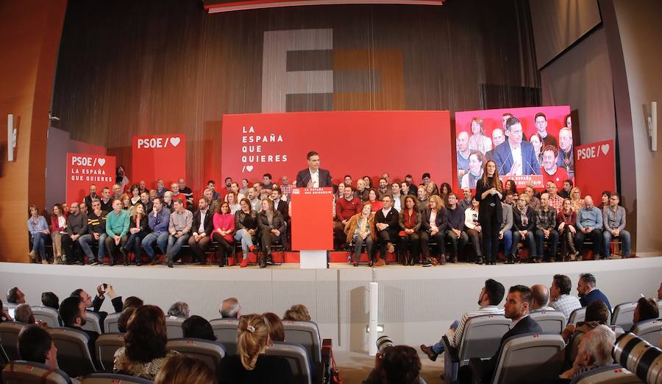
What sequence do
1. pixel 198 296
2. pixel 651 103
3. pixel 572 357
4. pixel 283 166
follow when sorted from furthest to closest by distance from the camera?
pixel 283 166 → pixel 651 103 → pixel 198 296 → pixel 572 357

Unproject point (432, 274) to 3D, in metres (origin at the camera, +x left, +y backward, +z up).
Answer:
(-1.06, -5.05, -0.86)

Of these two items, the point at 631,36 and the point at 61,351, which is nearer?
the point at 61,351

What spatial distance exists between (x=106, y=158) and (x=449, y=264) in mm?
6472

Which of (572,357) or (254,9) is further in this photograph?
(254,9)

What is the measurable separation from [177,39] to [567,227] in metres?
8.49

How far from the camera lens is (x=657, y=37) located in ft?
23.9

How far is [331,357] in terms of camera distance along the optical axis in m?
3.18

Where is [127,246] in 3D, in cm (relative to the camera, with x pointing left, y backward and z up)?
(271, -646, -72)

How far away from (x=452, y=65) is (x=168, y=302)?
7.37 metres

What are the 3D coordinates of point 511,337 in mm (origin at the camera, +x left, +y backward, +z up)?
(-880, -2367, -710)

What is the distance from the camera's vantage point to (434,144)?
8734 mm

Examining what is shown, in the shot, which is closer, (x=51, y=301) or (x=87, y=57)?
(x=51, y=301)

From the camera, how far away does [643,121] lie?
7168 mm

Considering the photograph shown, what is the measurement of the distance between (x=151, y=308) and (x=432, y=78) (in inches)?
348

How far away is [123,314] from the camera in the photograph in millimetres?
3035

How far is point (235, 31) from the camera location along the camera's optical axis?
1029 cm

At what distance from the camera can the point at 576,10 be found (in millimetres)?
8352

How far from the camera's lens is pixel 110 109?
34.9 feet

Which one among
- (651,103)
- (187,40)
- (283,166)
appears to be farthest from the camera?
(187,40)

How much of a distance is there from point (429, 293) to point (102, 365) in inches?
128

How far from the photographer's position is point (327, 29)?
10039 millimetres

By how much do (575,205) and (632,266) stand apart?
1.25 m
